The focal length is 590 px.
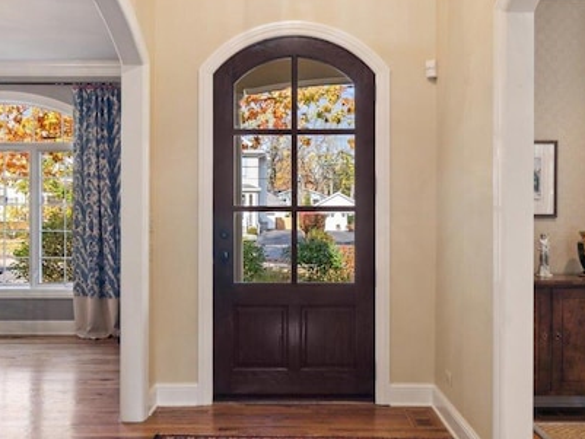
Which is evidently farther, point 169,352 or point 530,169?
point 169,352

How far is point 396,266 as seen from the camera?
399 cm

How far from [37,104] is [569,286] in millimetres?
5656

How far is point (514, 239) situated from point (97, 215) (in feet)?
15.6

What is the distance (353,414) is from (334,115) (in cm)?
200

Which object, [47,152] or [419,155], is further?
[47,152]

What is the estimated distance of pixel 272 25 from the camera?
396cm

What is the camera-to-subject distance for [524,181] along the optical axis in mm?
2667

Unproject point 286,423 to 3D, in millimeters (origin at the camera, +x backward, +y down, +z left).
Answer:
(-3596, 1249, 35)

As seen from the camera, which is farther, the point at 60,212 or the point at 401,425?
the point at 60,212

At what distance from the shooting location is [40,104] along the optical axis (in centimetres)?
653

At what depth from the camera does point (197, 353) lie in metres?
3.96

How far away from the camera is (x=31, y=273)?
21.9 feet

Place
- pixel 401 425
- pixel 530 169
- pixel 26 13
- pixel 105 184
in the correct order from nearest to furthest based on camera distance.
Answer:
pixel 530 169 → pixel 401 425 → pixel 26 13 → pixel 105 184

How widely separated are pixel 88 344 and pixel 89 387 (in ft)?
5.30

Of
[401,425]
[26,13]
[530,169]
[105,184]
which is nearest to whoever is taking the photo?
[530,169]

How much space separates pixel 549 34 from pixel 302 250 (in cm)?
234

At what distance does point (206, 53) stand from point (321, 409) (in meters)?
2.51

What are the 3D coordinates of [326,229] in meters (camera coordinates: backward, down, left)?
(-4.06, 0.07, -0.23)

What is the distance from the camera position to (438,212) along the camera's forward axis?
154 inches

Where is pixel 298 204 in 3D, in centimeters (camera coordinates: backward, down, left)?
(-405, -10, -4)

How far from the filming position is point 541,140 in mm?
4134

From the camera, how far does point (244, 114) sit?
4.05 m
